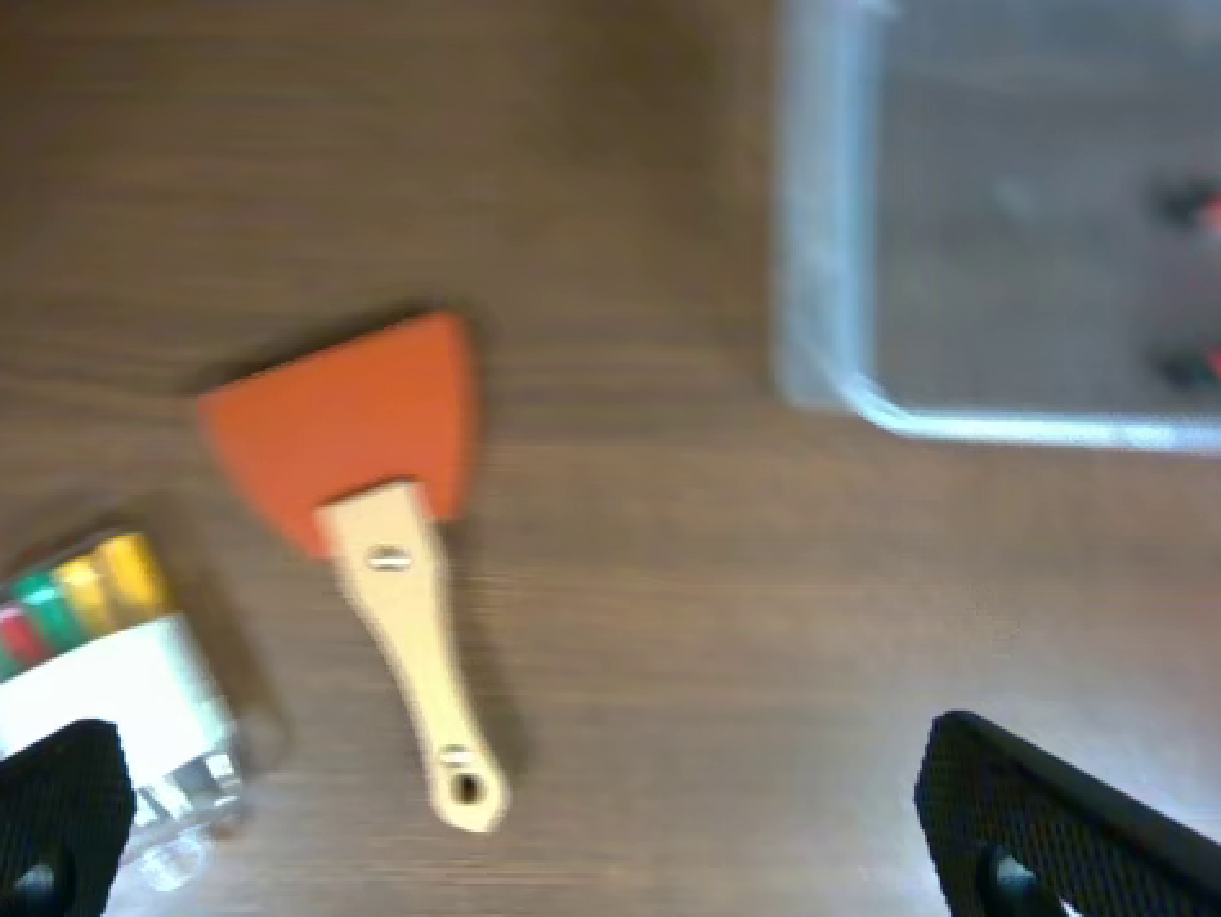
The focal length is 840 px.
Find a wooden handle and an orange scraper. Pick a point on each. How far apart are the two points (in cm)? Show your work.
Wooden handle: at (377, 526), depth ≈ 29.8 cm
Orange scraper: at (341, 428), depth ≈ 30.1 cm
Difference in the image plane ≈ 3.7 cm
Depth difference = 30.1 - 29.8 = 0.3 cm
Straight-line distance = √(difference in the image plane² + depth difference²) = √(3.7² + 0.3²) = 3.7 cm
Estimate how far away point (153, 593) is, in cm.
30.7
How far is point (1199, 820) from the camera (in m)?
0.309
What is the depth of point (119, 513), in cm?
31.7
